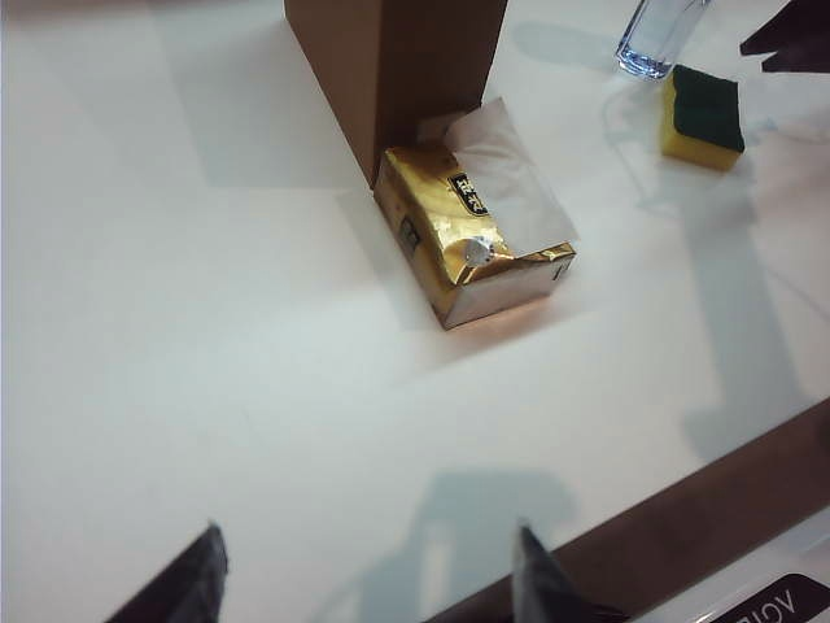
<question>Sweeping your eyes left to right across the picture, which one do you see second, the sponge or the tissue pack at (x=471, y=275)?</question>
<answer>the sponge</answer>
<question>If you cut the photo vertically between the sponge and the tissue pack, would the tissue pack be on the left-hand piece?</question>
<answer>yes</answer>
